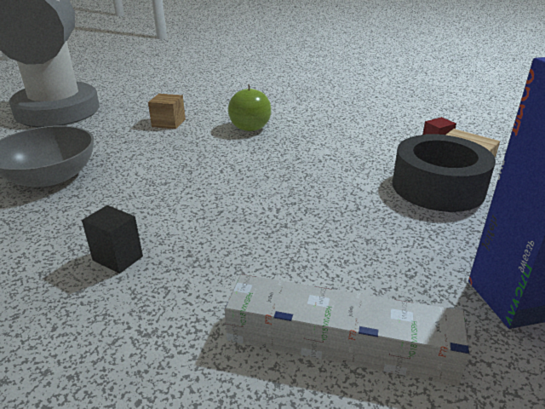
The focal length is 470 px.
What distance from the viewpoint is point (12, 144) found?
0.630 m

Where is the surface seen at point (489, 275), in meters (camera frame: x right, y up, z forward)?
(0.191, -0.063, 0.410)

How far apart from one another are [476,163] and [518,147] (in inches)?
7.74

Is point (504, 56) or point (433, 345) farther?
point (504, 56)

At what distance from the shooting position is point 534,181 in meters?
0.344

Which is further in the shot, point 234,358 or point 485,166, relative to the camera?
point 485,166

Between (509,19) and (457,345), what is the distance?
146.6 centimetres

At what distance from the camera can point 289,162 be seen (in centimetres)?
65.4

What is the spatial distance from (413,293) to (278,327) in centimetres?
14.5

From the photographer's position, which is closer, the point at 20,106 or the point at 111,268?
the point at 111,268

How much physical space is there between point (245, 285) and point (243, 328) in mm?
36

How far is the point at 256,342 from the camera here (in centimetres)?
37.7

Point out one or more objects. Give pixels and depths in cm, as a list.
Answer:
- box [349, 328]: 34.7 cm
- block [167, 111]: 74.0 cm

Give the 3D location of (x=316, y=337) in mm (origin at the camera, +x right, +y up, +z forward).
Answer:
(34, -102, 357)

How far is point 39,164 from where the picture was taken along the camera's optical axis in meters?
0.642

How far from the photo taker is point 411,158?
55.8cm

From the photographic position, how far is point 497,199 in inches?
15.22

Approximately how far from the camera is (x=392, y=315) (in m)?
0.357
